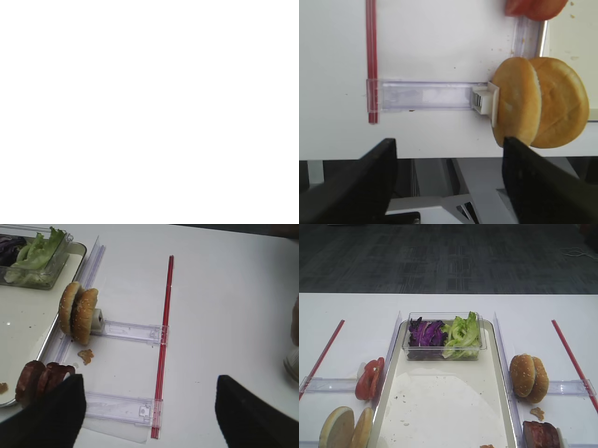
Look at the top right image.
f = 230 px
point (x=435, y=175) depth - 70.7 cm
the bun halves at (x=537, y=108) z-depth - 18.5 cm
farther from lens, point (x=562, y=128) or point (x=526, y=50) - point (x=526, y=50)
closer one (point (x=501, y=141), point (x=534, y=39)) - point (x=501, y=141)
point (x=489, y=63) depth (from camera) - 27.3 cm
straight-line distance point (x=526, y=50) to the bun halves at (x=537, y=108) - 11.3 cm
